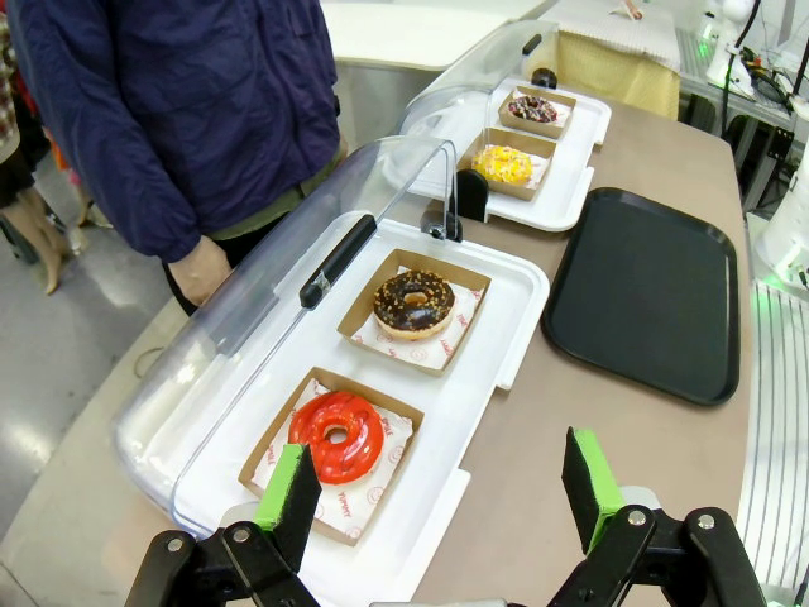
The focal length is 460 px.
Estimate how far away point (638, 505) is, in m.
0.098
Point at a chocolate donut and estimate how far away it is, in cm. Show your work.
Location: (413, 304)
Edge pixels: (374, 305), (453, 305)
Size in the image = 453 − 374 = 79 px
Physical size ≈ 8.8 cm
Depth = focal length × physical size ÷ size in the image = 460 × 8.8 ÷ 79 = 51.2 cm
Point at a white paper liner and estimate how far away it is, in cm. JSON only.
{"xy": [346, 506], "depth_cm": 40.0}
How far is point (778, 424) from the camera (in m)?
0.514
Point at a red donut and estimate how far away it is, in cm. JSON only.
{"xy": [341, 462], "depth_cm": 39.4}
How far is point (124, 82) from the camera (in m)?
0.450
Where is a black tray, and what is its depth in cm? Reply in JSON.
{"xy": [645, 294], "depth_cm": 55.1}
